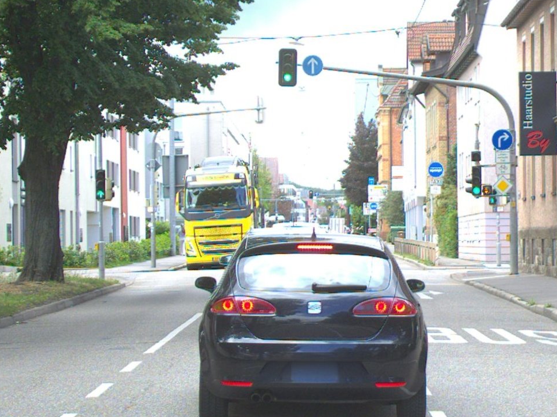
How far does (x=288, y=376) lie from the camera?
1389 centimetres

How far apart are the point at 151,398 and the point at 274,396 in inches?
120

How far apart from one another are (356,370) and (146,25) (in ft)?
86.0

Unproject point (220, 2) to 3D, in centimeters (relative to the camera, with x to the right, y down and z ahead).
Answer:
(-144, -513, 4981)

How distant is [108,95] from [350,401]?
28.9m

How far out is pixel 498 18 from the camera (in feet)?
231

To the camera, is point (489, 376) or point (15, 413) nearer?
point (15, 413)

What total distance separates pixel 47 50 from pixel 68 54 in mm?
2911

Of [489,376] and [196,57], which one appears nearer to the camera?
[489,376]

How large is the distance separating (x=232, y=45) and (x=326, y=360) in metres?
34.8

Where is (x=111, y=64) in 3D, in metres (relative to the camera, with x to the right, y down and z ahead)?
(-3.55, -3.06, 42.64)

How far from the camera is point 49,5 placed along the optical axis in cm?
4468

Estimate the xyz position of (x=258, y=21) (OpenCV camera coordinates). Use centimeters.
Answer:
(-50, -462, 4953)

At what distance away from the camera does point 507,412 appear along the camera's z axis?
16.4 meters

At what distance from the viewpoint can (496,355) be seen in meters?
23.8

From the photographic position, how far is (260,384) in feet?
46.8

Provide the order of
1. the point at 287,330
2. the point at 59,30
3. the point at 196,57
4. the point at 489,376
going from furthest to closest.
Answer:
1. the point at 196,57
2. the point at 59,30
3. the point at 489,376
4. the point at 287,330

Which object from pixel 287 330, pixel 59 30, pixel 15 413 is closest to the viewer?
pixel 287 330

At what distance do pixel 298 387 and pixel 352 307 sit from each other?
0.68m

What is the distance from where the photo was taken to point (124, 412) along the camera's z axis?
640 inches

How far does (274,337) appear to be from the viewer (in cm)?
1434

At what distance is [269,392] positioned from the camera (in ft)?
46.7
